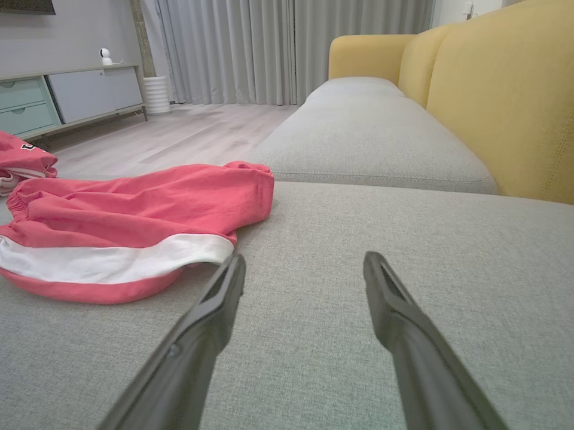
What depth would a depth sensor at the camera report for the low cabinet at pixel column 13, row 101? 183.7cm
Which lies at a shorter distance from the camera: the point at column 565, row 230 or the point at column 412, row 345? The point at column 412, row 345
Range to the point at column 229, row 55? 366.7cm
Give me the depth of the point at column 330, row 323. 20.0cm
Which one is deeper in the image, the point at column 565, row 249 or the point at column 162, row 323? The point at column 565, row 249
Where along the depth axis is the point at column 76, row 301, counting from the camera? 23.0cm
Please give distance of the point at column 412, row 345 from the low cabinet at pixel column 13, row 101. 254.9cm
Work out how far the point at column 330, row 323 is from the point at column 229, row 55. 404.7cm
